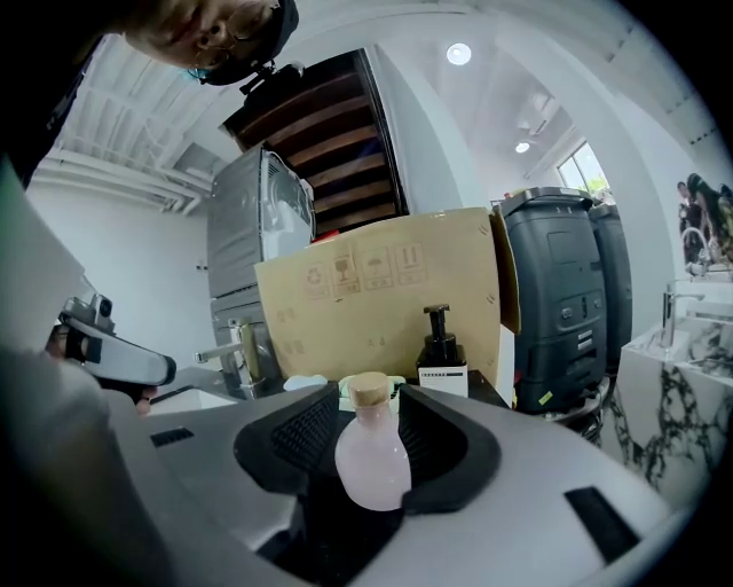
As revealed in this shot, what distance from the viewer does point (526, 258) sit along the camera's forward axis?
1.730 ft

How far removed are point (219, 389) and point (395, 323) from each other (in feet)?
1.558

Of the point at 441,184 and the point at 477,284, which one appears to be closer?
the point at 477,284

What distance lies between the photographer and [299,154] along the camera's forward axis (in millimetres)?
1340

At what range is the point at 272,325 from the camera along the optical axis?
0.379 metres

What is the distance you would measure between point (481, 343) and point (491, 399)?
0.124 meters

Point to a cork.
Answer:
[370, 390]

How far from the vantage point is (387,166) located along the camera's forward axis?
1466 mm

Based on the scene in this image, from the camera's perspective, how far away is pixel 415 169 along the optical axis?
103.9 centimetres

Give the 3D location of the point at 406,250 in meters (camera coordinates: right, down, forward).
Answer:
(0.067, -0.076, 0.286)

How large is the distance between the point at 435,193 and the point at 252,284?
0.967 meters

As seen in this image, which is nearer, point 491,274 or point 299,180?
point 491,274

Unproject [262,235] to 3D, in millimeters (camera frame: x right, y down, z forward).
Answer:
(-484, -275, 710)

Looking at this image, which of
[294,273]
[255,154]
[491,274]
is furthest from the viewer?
[255,154]

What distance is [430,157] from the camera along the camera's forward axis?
0.641m

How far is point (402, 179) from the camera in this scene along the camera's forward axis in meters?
1.784

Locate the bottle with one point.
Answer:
(372, 459)

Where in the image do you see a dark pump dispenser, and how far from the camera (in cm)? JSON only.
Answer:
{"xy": [441, 355], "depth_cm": 22.0}

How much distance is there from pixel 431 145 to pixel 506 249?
2.022 feet

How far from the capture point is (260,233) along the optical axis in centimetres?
70.5
